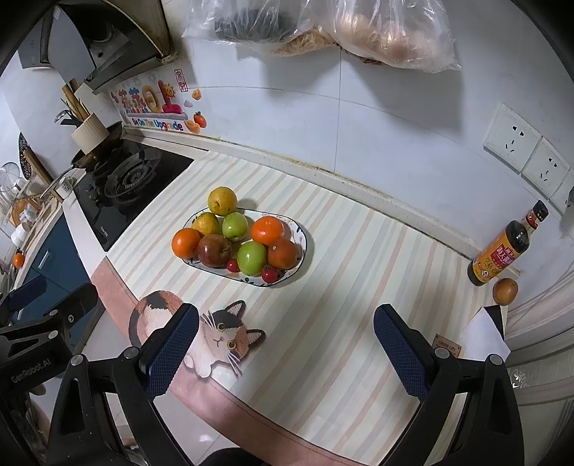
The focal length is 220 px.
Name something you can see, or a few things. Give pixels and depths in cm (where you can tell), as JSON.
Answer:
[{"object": "small brown fruit", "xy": [504, 291]}, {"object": "dark red apple", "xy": [213, 251], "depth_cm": 38.7}, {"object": "yellow lemon", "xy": [222, 200], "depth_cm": 42.6}, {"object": "oval patterned plate", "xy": [304, 239], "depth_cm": 42.5}, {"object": "sauce bottle", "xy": [504, 251]}]

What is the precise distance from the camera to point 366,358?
32.5cm

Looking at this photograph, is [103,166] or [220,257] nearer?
[220,257]

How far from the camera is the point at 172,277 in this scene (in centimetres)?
43.4

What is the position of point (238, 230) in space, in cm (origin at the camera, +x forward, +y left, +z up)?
(42.7, 9.1, 2.6)

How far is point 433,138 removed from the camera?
0.926 feet

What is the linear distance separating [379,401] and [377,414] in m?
0.026

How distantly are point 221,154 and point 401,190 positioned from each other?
0.535 meters

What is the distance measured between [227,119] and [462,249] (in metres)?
0.682

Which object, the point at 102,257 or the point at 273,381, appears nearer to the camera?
the point at 273,381

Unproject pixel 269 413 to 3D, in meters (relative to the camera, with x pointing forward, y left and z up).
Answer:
(0.287, 0.027, -0.281)

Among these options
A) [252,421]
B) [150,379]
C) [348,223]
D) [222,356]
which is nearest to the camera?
[150,379]

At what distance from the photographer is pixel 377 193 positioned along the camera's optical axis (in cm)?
45.6

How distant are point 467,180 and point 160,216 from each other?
28.12 inches

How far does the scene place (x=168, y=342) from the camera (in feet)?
0.257

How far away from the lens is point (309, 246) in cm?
44.9

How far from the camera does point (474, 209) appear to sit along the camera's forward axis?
31.8 centimetres

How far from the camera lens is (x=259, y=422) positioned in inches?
10.94
